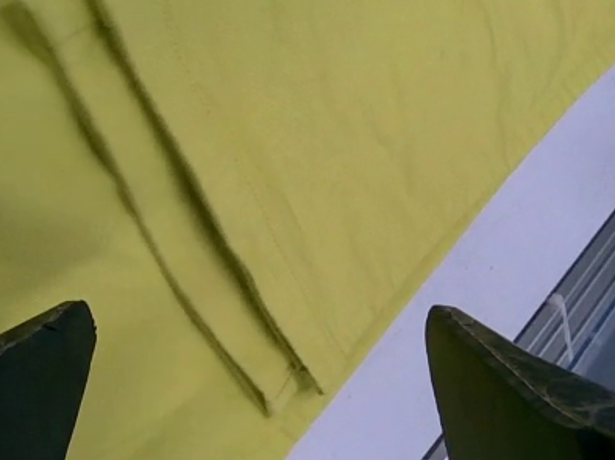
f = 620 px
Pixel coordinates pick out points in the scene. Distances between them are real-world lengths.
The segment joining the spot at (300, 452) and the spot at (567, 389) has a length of 224 mm.
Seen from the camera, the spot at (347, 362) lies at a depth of 290 mm.
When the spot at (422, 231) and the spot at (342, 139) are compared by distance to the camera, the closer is the spot at (342, 139).
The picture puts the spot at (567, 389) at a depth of 93 mm.
